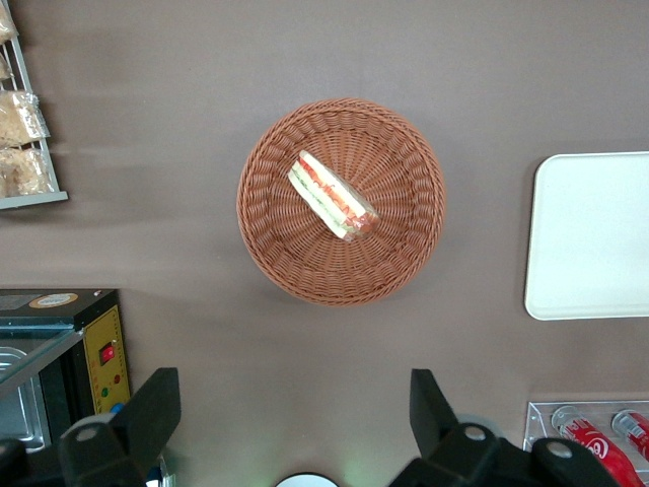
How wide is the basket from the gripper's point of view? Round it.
That'd be about 29 centimeters.
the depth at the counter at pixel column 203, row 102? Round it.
57 centimeters from the camera.
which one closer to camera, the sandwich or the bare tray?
That would be the sandwich.
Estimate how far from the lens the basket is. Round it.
Roughly 59 centimeters from the viewpoint.
